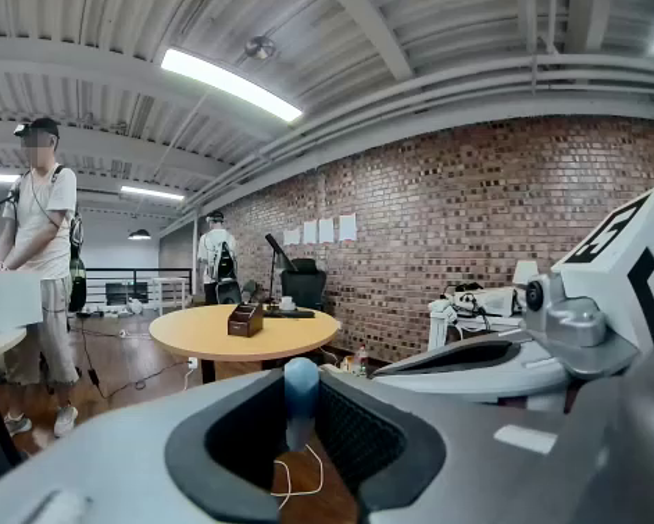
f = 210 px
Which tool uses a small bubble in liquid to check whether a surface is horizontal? A spirit level uses a bubble in liquid to check that.
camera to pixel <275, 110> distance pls 1.58 meters.
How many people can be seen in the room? There are two people in view.
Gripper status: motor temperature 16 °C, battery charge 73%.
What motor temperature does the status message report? The reported motor temperature is 16 °C.
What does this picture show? A wide-angle view from a gripper shows a workshop-like room with a round table, two people standing, and robotic equipment in the foreground.
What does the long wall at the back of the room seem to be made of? Brick
